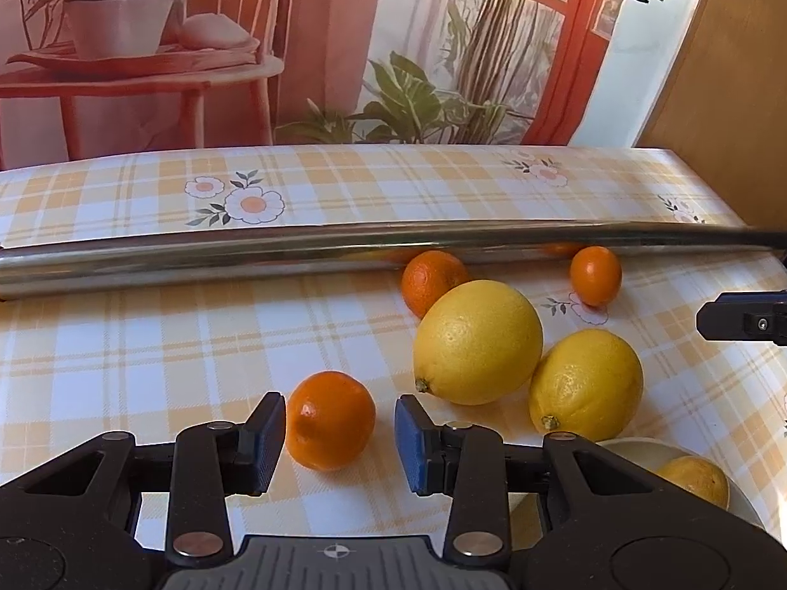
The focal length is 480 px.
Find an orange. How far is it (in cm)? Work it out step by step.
Location: (330, 411)
Edges: (328, 471), (332, 371)
Size in pixels = sqrt((332 - 328)**2 + (471 - 371)**2) = 100 px
Real size ~ 3.9 cm
Distance from the camera = focal length * real size / size in pixels = 480 * 3.9 / 100 = 18.7 cm
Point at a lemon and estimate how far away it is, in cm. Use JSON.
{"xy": [478, 345], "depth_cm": 19.1}
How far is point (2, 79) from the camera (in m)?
0.478
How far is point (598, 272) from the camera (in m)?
0.266
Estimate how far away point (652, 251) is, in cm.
31.9
